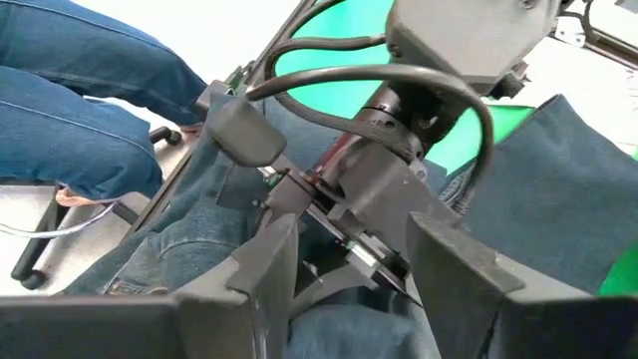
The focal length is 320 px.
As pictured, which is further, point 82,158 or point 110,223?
point 110,223

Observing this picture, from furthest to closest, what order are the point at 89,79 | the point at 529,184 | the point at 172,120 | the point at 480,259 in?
the point at 172,120, the point at 89,79, the point at 529,184, the point at 480,259

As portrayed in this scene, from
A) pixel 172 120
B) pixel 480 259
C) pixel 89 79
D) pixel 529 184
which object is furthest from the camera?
pixel 172 120

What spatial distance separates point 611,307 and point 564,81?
66.4cm

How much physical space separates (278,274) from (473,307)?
0.143ft

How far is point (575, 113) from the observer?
49.1 cm

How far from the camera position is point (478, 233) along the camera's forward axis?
1.366 feet

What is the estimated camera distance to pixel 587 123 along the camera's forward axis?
0.515 metres

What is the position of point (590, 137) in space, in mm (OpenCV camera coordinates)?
(412, -65, 480)

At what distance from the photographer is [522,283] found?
0.061 m

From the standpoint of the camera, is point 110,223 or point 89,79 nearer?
point 89,79

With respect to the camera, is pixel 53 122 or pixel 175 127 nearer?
pixel 53 122

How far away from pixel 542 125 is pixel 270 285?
551mm

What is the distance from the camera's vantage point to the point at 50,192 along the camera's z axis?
3.645 ft

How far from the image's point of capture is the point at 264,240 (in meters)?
0.082

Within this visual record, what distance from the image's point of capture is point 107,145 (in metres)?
0.595

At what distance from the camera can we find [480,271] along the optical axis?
6.6cm

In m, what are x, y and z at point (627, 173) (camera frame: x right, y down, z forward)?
(0.443, -0.011, 0.455)

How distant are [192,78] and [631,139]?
969mm

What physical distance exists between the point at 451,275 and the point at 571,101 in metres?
0.620

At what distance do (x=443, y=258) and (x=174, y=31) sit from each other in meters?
1.571

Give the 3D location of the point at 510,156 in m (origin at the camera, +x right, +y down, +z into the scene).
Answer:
(0.281, -0.036, 0.465)

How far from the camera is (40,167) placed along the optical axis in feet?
1.863
